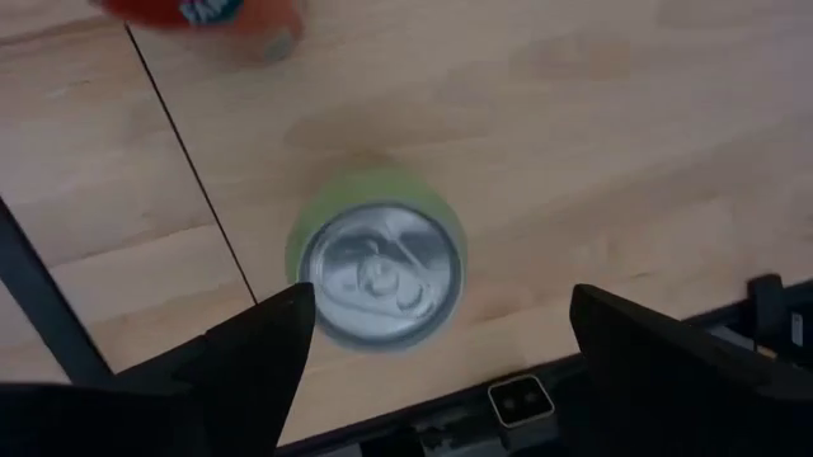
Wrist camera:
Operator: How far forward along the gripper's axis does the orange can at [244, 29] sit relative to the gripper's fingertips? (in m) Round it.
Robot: 0.06
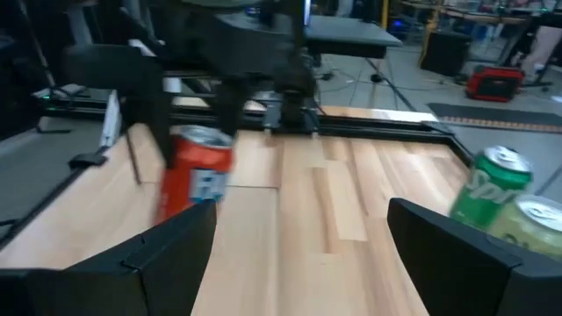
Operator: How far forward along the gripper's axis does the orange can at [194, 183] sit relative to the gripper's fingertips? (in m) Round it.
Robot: 0.14
